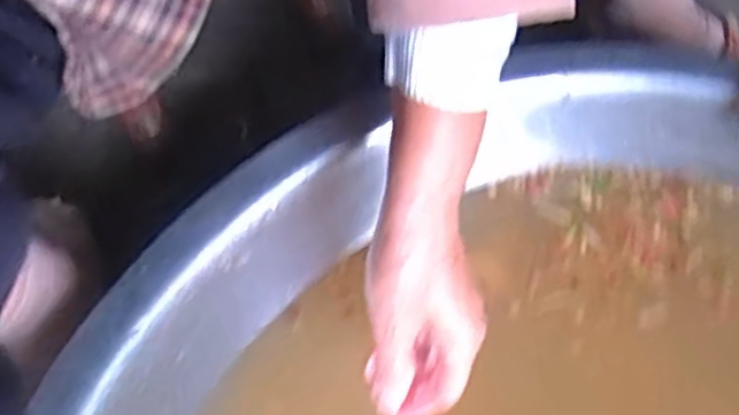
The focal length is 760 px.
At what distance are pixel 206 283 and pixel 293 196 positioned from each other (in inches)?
2.72

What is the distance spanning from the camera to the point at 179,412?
1.601 feet

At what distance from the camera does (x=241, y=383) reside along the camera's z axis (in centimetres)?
51.1

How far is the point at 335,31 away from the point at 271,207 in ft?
0.950

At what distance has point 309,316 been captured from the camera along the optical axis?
1.725 feet

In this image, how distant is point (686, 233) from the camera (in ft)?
1.685

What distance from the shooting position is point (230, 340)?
1.655ft

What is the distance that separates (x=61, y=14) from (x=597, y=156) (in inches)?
13.72

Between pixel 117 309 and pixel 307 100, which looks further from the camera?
pixel 307 100

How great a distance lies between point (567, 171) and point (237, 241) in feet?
0.772

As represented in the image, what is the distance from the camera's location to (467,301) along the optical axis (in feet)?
1.340

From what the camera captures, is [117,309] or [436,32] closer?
[436,32]

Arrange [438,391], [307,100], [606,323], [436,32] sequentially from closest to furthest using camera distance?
[436,32] < [438,391] < [606,323] < [307,100]

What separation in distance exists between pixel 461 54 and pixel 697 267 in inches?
10.02

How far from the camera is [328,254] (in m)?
0.528

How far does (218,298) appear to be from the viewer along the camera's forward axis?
0.480 m

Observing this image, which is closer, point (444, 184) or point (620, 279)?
point (444, 184)

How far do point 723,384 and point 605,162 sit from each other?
17.3 centimetres

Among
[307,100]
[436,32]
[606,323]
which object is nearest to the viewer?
[436,32]

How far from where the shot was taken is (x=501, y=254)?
1.725ft

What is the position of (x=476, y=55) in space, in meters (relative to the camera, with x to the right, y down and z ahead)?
(0.052, -0.074, 0.365)

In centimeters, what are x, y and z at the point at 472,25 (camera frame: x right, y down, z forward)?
(5.0, -8.7, 36.0)

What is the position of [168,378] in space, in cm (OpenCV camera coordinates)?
(-11.1, 9.7, 47.7)
